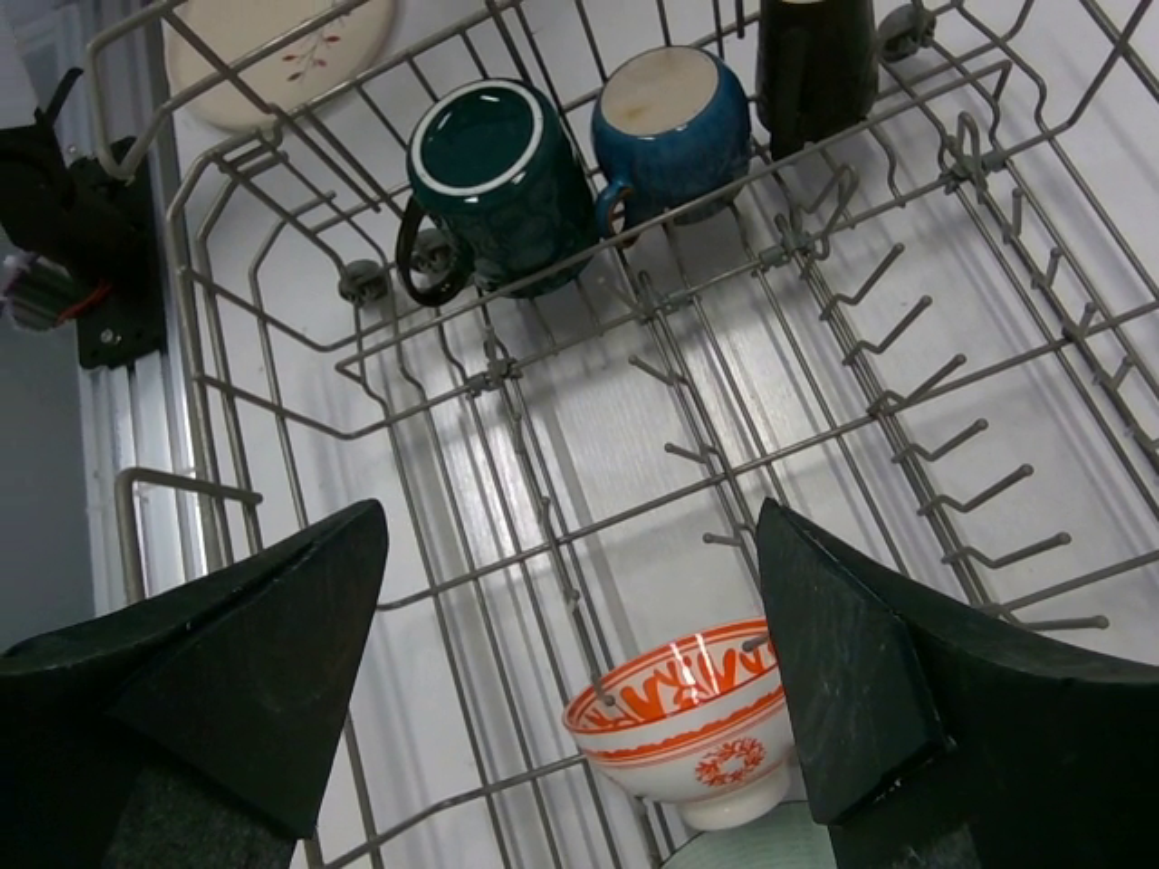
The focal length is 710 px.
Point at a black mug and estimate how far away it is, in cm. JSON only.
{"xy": [815, 62], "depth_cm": 35.7}
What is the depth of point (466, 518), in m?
0.441
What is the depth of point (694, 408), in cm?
42.7
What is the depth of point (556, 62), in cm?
52.1
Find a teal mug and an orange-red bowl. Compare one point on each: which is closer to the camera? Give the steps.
Teal mug: at (498, 181), depth ≈ 34.0 cm
Orange-red bowl: at (698, 726), depth ≈ 26.2 cm
Compare the depths: 26.2 < 34.0
Closer to the camera: orange-red bowl
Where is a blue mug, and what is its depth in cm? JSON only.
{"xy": [670, 109], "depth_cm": 35.6}
